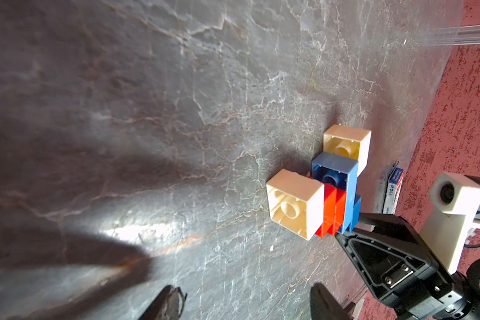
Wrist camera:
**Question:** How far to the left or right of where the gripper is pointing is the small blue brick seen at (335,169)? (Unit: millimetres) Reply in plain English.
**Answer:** The side offset from the fingertips to the small blue brick seen at (335,169) works out to 71 millimetres to the right.

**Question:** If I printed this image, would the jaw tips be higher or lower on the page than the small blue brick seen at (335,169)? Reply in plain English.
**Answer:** In the image, the jaw tips appear lower than the small blue brick seen at (335,169).

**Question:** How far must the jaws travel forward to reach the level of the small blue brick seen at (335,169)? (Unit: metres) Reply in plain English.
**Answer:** The along-axis distance from the fingertips to the small blue brick seen at (335,169) works out to 0.092 metres.

